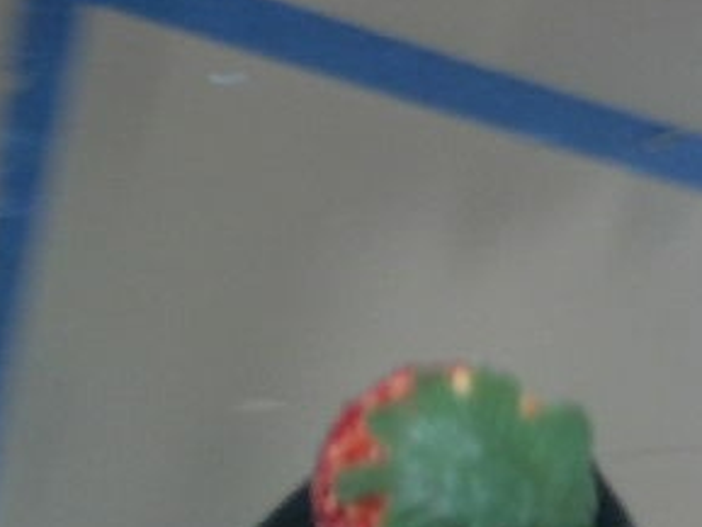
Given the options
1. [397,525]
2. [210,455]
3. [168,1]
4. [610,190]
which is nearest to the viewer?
[397,525]

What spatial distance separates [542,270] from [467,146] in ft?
0.094

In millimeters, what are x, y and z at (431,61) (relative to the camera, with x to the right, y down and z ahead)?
(13, -32, 180)

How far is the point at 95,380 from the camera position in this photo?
20.8cm

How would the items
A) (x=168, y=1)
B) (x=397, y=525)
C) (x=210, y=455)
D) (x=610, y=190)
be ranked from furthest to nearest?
(x=210, y=455) > (x=610, y=190) > (x=168, y=1) > (x=397, y=525)

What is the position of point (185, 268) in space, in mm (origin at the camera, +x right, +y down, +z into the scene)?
(-29, 1, 197)

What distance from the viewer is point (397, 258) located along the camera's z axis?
19.9 cm

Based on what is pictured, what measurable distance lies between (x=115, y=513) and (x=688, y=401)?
0.114m

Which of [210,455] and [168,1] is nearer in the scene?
[168,1]

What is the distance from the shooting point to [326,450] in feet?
0.435

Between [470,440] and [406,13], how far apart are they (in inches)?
3.06

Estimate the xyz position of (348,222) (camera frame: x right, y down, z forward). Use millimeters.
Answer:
(0, -7, 194)

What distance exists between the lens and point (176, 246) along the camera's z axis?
0.195 meters

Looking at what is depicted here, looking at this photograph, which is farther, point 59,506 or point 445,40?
point 59,506

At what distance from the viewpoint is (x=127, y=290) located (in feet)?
0.652

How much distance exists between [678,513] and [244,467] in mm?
90

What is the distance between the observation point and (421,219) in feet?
0.640

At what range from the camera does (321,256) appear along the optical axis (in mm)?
198

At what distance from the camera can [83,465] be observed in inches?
8.58

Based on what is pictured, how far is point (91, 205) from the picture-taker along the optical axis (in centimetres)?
19.0

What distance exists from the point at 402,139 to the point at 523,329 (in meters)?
0.045

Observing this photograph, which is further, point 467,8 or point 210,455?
point 210,455

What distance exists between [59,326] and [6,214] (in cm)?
2.4
